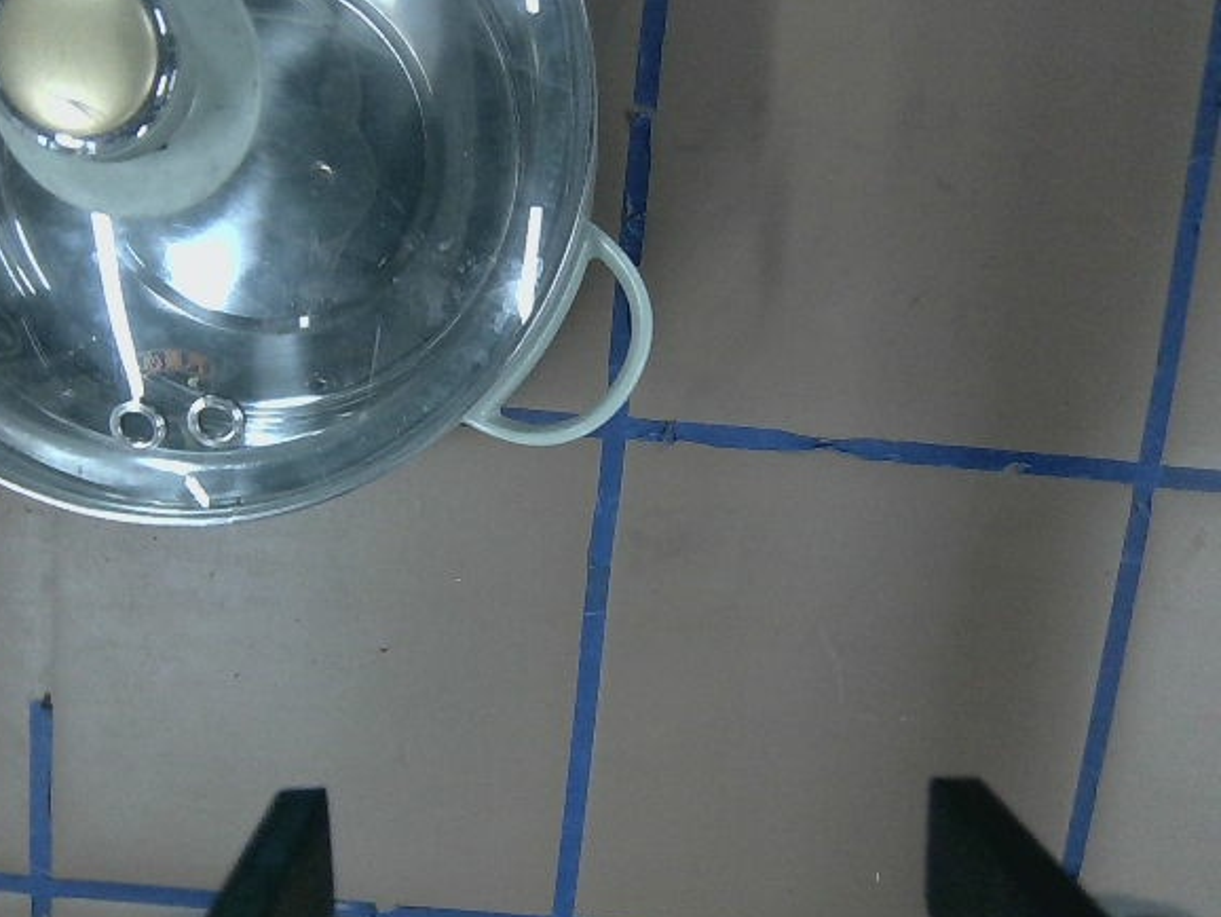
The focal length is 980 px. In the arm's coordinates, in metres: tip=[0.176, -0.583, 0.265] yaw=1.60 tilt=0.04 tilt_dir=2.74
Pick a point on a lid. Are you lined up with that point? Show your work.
Lid: pixel (336, 237)
Where the gripper would land: (568, 537)
Gap right in the picture ~ -0.075 m
Gap up in the picture ~ 0.116 m
Picture right, in the arm's axes = (cos(yaw), sin(yaw)) = (cos(1.60), sin(1.60)) = (-0.029, 1.000)
Picture up, in the arm's axes = (-sin(yaw), cos(yaw)) = (-1.000, -0.029)
Move = gap right * picture right + gap up * picture up = -0.075 * (-0.029, 1.000) + 0.116 * (-1.000, -0.029) = (-0.114, -0.078) m
Goal = tip + move = (0.176, -0.583) + (-0.114, -0.078) = (0.062, -0.661) m
Length of the move = sqrt((-0.114)**2 + (-0.078)**2) = 0.138 m
Lined up (within 0.02 m)? 0.138 >= 0.02, so no
